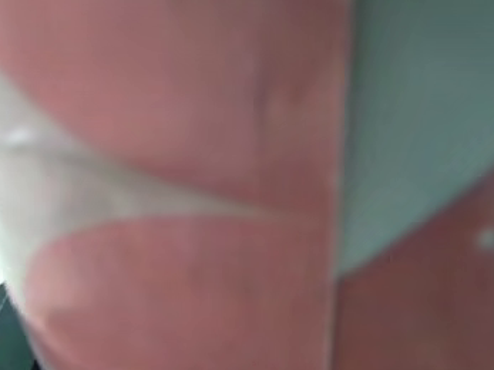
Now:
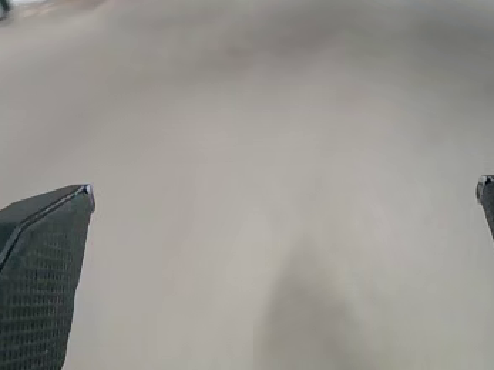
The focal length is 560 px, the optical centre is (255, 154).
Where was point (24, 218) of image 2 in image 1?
on the gripper
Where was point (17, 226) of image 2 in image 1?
on the gripper
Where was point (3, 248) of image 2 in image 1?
on the gripper
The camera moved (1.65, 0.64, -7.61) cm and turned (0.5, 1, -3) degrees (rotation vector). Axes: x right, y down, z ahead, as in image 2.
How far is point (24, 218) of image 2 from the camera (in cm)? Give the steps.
Same point in image 1: it moves with the camera, so can't triangulate
Depth: about 7.8 cm
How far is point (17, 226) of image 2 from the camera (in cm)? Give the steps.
Same point in image 1: it moves with the camera, so can't triangulate
Depth: about 7.5 cm
